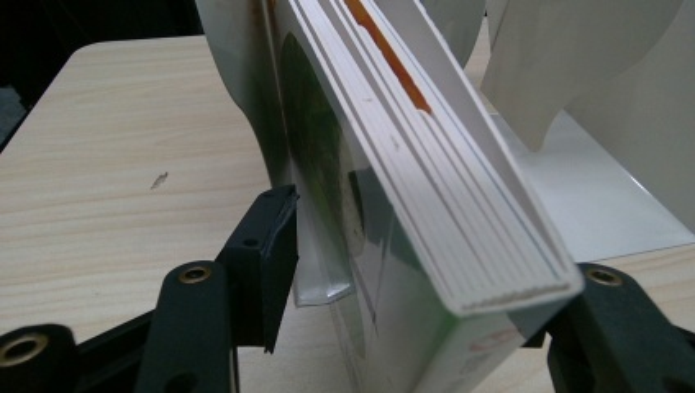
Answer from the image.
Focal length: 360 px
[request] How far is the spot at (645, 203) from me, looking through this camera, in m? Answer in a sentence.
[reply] From the viewpoint of this photo, the spot at (645, 203) is 0.217 m away.
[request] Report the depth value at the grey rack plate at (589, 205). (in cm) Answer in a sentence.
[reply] The camera is separated from the grey rack plate at (589, 205) by 21.6 cm.
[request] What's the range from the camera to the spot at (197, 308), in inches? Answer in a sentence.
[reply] Relative to the camera, the spot at (197, 308) sits at a depth of 2.4 in.
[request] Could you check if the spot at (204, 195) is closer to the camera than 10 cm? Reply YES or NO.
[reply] NO
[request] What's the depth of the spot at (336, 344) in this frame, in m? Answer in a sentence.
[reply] Looking through the camera, the spot at (336, 344) is about 0.159 m away.
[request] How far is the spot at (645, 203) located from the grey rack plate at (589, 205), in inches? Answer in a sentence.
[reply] The 3D distance between the spot at (645, 203) and the grey rack plate at (589, 205) comes to 1.4 in.
